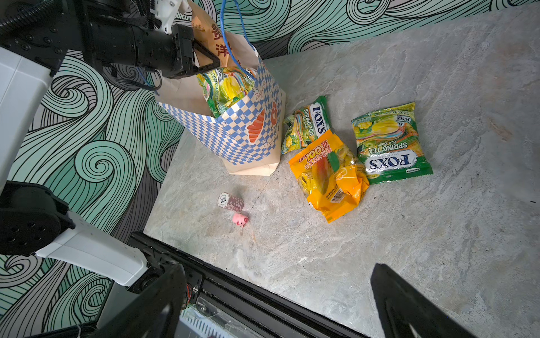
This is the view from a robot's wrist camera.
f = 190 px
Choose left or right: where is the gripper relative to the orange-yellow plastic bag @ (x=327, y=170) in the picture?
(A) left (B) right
A
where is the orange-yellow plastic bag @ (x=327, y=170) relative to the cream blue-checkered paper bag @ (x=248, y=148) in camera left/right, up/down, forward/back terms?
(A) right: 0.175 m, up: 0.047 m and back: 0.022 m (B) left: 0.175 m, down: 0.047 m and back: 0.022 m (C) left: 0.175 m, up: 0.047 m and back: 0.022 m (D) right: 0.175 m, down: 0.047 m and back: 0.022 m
D
